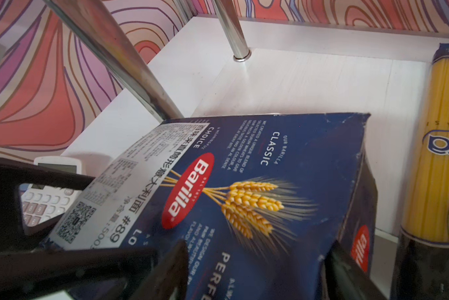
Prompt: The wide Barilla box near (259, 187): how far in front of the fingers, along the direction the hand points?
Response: The wide Barilla box near (259, 187): 3.8 cm.

